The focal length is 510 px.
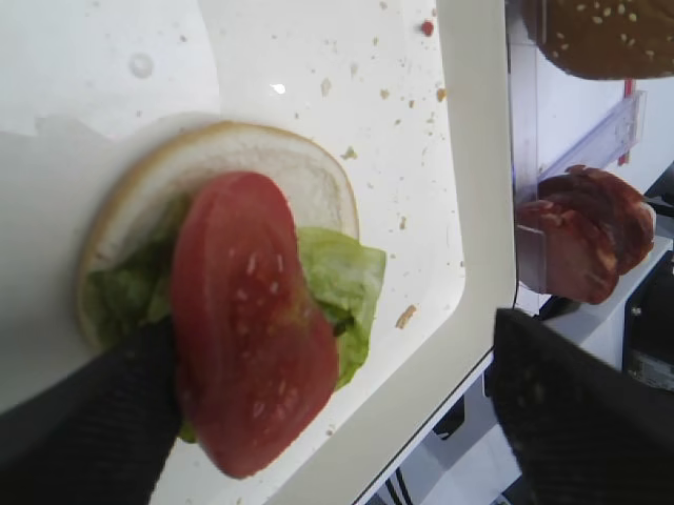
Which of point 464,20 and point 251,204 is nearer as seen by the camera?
point 251,204

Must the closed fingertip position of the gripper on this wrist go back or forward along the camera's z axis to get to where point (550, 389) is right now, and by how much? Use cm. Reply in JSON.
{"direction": "back", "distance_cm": 2.7}

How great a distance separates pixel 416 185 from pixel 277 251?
0.10 meters

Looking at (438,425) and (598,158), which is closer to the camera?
(598,158)

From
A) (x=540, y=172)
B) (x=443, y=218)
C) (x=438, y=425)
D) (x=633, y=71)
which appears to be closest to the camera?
(x=633, y=71)

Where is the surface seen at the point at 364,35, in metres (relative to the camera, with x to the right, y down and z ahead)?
(0.009, -0.066, 0.176)

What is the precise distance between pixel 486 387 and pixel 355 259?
346mm

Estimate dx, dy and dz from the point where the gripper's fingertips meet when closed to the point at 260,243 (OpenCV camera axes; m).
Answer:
(-0.020, -0.024, 0.003)

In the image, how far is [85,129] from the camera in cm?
12.5

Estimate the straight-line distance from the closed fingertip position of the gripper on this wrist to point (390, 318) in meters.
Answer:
0.12

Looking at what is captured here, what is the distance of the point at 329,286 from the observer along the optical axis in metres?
0.16

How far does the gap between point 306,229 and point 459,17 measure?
0.10m

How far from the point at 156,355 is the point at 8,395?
57 mm

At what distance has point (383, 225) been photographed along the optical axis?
0.694 ft

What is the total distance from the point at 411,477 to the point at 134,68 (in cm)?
42.4

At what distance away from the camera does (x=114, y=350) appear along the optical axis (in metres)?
0.10

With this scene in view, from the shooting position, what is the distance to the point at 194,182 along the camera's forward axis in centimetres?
13.1

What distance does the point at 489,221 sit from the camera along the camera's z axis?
24.2cm

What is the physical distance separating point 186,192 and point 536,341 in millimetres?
88

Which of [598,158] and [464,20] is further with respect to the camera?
[598,158]

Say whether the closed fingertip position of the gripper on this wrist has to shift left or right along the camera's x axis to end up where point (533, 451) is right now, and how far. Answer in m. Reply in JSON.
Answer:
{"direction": "right", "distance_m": 0.037}

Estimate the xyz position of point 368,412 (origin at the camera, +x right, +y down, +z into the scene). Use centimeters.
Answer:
(1.4, 8.4, 23.6)

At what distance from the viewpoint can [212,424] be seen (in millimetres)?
118

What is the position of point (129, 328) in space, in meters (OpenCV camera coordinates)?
(-0.048, 0.023, 0.119)

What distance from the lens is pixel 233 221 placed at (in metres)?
0.12

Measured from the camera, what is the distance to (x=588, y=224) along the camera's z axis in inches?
9.10

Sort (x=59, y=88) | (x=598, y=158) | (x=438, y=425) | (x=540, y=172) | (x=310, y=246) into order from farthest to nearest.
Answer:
(x=438, y=425) → (x=598, y=158) → (x=540, y=172) → (x=310, y=246) → (x=59, y=88)
